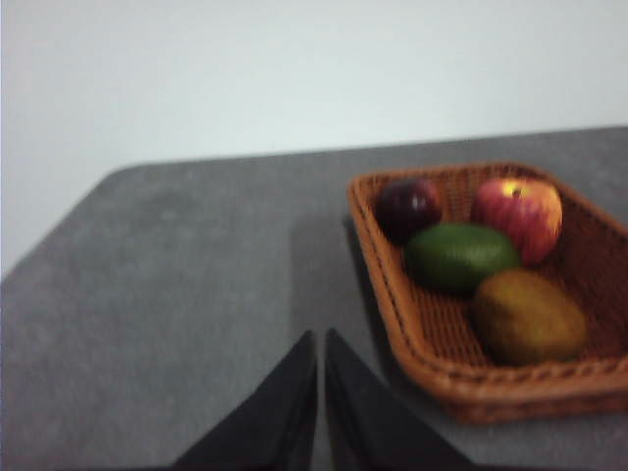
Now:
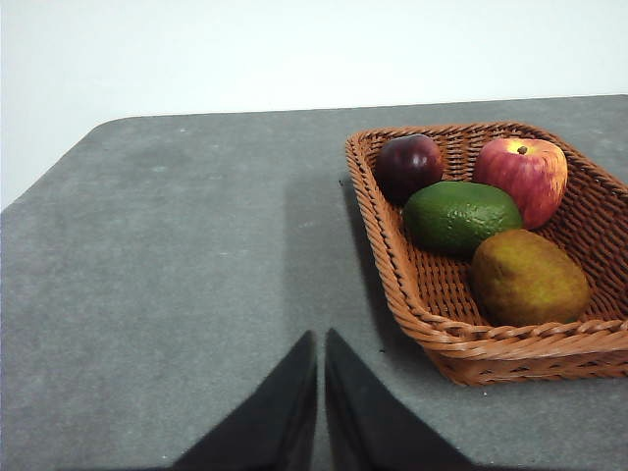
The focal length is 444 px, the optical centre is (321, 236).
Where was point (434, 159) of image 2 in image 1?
[432, 201]
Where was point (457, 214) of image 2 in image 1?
[457, 254]
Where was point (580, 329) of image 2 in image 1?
[577, 370]
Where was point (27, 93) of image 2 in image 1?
[42, 145]
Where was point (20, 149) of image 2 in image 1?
[34, 197]
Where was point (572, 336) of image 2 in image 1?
[570, 376]
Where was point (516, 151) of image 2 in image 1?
[511, 193]
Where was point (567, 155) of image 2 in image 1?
[561, 194]
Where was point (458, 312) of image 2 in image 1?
[462, 352]
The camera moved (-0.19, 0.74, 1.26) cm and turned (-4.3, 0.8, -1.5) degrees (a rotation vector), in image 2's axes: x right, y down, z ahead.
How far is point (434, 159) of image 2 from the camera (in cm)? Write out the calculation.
Match in image 1: (432, 201)
Lens distortion: small
Without the rotation = (432, 201) rotated by (4.3, -0.8, 1.5) degrees = (428, 170)
Disparity in y = 170 - 159 = 11 px
Pixels from centre = 170 - 236 = -66 px
Depth = (focal length * move down - pixels from centre * move ahead) / disparity = (444 * 0.74 - (-66) * 1.26) / 11 = (328.56 - (-83.16)) / 11 = 411.72 / 11 = 37.4 cm
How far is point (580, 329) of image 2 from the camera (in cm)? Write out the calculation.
Match in image 1: (577, 370)
Lens distortion: small
Without the rotation = (577, 370) rotated by (4.3, -0.8, 1.5) degrees = (561, 340)
Disparity in x = 561 - 580 = -19 px
Pixels from centre = 561 - 321 = 240 px
Depth = (focal length * move right - pixels from centre * move ahead) / disparity = (444 * (-0.19) - 240 * 1.26) / (-19) = (-84.36 - 302.4) / (-19) = -386.76 / (-19) = 20.4 cm
